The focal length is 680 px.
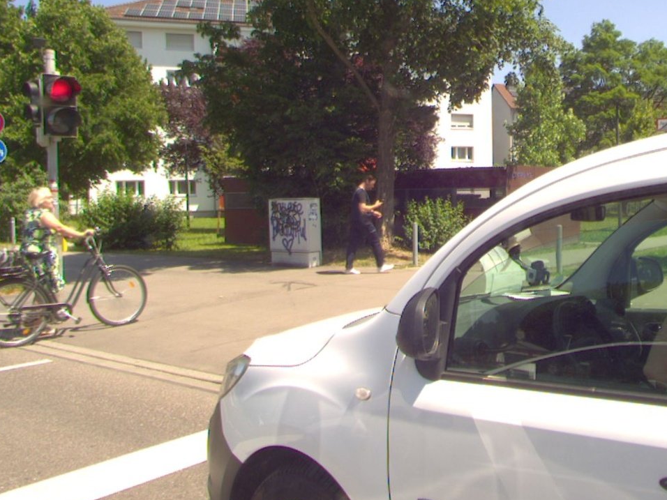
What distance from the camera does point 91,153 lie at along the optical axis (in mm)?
31184

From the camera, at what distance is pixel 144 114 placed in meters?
31.1

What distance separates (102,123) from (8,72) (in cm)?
708

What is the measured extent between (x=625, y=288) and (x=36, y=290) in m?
7.15

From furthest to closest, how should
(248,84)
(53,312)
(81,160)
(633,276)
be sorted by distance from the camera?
1. (81,160)
2. (248,84)
3. (53,312)
4. (633,276)

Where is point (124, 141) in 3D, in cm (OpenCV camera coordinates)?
(-875, -453, 3152)

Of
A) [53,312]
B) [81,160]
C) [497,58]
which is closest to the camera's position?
[53,312]

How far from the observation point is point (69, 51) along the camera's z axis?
30593mm

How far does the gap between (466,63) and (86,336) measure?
9.24 meters

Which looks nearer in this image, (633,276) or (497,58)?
(633,276)

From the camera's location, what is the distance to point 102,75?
101ft

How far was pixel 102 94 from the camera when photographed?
103 feet

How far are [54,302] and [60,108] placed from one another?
2.29 meters

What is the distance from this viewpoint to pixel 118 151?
30.9 metres

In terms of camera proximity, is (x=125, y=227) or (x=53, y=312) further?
(x=125, y=227)

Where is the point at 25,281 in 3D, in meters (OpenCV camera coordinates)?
(-3.36, 0.32, 8.52)

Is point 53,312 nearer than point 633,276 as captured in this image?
No

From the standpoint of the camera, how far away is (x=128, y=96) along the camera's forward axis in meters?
32.0

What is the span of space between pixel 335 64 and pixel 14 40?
2719cm

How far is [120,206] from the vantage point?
69.2 ft

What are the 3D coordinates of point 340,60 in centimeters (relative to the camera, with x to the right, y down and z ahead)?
(21, -431, 1623)

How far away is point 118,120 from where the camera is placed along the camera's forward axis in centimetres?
3251

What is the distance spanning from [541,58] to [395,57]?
4.65 meters
